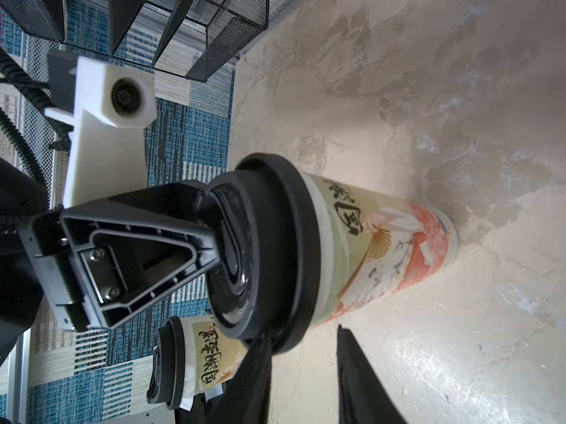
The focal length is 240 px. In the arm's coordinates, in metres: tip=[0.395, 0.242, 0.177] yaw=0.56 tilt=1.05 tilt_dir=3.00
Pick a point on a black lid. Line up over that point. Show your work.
Black lid: at (256, 206)
Where the gripper would land: (470, 296)
Error right in the picture: about -0.010 m
Error up in the picture: about 0.052 m
Picture right, in the arm's axes = (cos(yaw), sin(yaw)) = (cos(0.56), sin(0.56)) = (0.847, 0.531)
Picture up, in the arm's axes = (-sin(yaw), cos(yaw)) = (-0.531, 0.847)
Move = error right * picture right + error up * picture up = -0.010 * (0.847, 0.531) + 0.052 * (-0.531, 0.847) = (-0.036, 0.039) m
Goal = tip + move = (0.395, 0.242) + (-0.036, 0.039) = (0.359, 0.281) m
Length of the move = sqrt((-0.036)^2 + 0.039^2) = 0.053 m
Lined up to begin with (within 0.02 m)? 0.053 >= 0.02, so no
